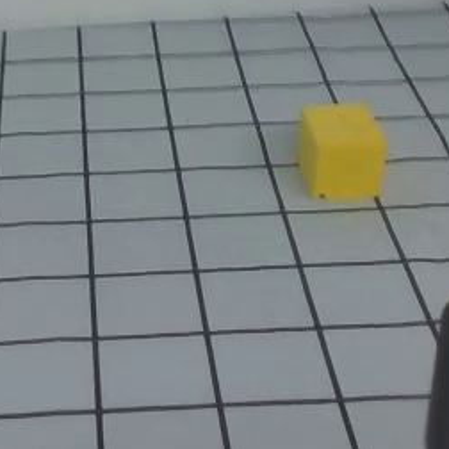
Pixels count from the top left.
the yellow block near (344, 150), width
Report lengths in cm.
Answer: 4.2
